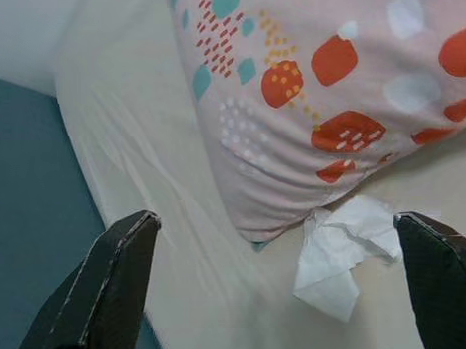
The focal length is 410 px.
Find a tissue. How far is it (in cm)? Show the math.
Position in the image: (339, 249)
Edges: (303, 300), (383, 204)
Size in pixels = √((383 − 303)² + (300 − 204)²) = 125 px
True size ≈ 11.1 cm
Depth = focal length × true size ÷ size in pixels = 410 × 11.1 ÷ 125 = 36.4 cm
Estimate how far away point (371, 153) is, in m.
0.277
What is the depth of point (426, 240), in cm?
9.6
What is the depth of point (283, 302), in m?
0.400
